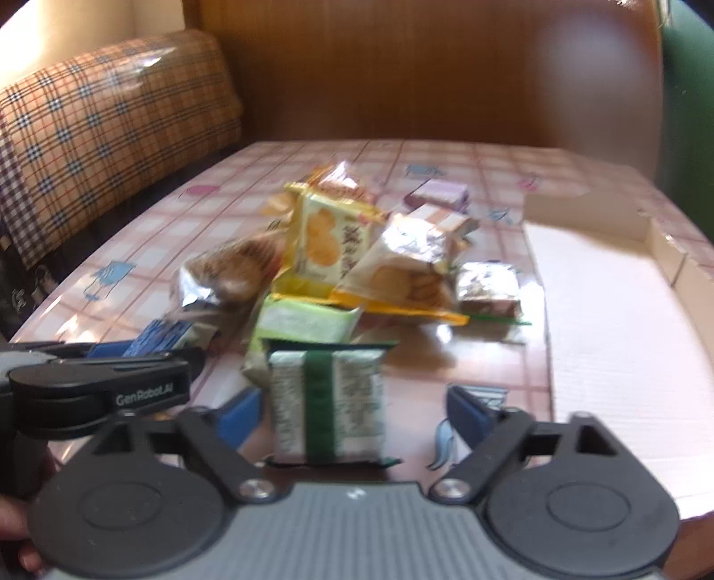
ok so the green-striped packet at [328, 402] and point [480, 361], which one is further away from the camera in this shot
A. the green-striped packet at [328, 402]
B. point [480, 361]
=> B
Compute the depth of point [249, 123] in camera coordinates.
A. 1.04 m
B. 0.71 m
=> A
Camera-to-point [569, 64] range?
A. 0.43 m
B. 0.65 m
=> B
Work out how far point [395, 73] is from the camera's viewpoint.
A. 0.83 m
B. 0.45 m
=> A
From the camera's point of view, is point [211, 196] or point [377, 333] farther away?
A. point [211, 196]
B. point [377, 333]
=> A
